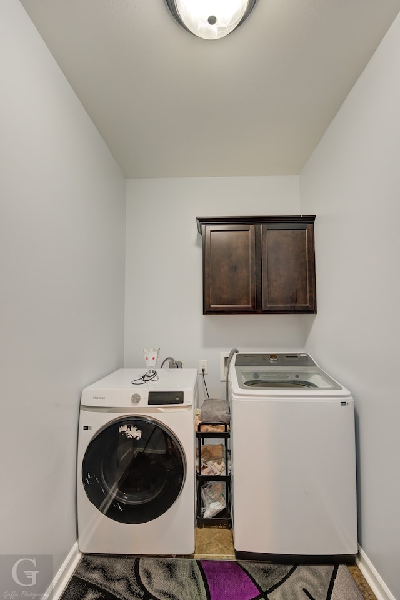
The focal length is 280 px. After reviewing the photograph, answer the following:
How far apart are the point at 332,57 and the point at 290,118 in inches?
16.1

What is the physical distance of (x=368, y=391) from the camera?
4.46 ft

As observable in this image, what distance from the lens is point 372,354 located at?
1327 millimetres

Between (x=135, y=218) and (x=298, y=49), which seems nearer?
(x=298, y=49)

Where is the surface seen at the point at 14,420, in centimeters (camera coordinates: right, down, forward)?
(-68, 44, 103)

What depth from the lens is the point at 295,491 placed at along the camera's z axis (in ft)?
4.60

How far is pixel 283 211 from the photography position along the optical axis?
2.41m

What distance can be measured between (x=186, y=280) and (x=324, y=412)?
1.43 m

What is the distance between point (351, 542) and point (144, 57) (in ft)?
8.27

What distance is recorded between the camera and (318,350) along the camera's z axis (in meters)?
1.99

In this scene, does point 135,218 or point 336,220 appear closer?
point 336,220

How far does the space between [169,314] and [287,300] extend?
960 millimetres

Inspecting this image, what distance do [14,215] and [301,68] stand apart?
1467mm

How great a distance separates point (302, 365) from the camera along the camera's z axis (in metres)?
1.94

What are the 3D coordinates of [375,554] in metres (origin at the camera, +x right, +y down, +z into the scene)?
(0.80, 1.16, 1.28)

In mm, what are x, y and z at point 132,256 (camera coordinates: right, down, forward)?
(-582, -375, 2430)

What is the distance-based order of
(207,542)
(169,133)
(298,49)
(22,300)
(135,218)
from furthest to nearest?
(135,218) > (169,133) > (207,542) > (298,49) > (22,300)

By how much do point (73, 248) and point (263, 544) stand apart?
1789 millimetres

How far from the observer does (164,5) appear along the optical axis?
1086 millimetres

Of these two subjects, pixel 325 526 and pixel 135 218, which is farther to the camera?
pixel 135 218

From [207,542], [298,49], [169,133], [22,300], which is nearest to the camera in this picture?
[22,300]

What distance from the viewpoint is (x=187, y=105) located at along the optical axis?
63.2 inches

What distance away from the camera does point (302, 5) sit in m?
1.09
